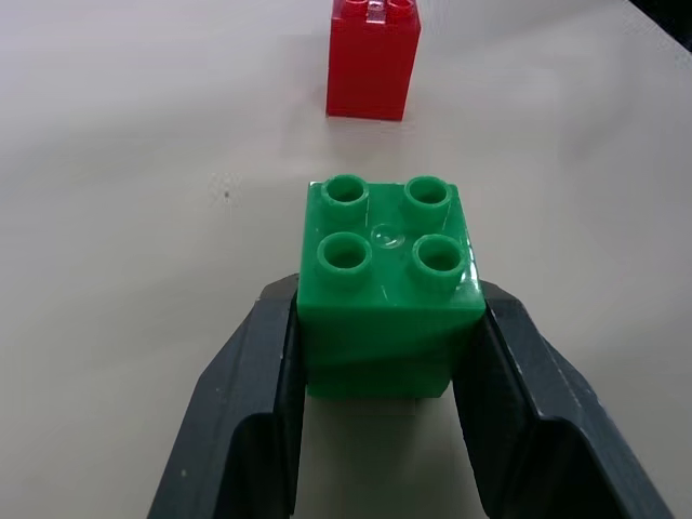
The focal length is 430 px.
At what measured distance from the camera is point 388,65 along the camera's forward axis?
0.506 feet

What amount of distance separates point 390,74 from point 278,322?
122 mm

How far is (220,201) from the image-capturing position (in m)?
0.138

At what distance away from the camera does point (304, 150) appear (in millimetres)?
155

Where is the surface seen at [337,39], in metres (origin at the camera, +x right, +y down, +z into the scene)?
(-0.003, -0.077, 0.148)

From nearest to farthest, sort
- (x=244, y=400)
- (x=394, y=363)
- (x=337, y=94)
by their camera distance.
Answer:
(x=244, y=400) → (x=394, y=363) → (x=337, y=94)

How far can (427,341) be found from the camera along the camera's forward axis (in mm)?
75

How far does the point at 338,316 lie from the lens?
0.231 ft

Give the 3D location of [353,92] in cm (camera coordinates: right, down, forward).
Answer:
(0.3, -6.4, 16.3)

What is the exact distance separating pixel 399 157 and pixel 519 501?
4.58 inches

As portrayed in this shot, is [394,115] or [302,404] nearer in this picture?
[302,404]

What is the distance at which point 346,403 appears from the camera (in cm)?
9.3

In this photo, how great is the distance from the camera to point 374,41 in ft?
0.486

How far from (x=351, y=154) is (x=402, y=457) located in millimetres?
105

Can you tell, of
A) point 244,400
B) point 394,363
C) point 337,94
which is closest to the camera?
point 244,400

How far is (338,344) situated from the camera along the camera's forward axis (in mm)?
76

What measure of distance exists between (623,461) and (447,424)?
41 mm

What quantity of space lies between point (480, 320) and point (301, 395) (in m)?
0.034

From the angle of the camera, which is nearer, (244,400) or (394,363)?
(244,400)

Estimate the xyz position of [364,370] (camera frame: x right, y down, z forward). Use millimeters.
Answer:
(4, 21, 82)

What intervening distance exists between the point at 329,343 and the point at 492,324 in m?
0.028

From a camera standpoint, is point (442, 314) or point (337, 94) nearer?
point (442, 314)

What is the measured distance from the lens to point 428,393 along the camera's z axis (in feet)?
0.294
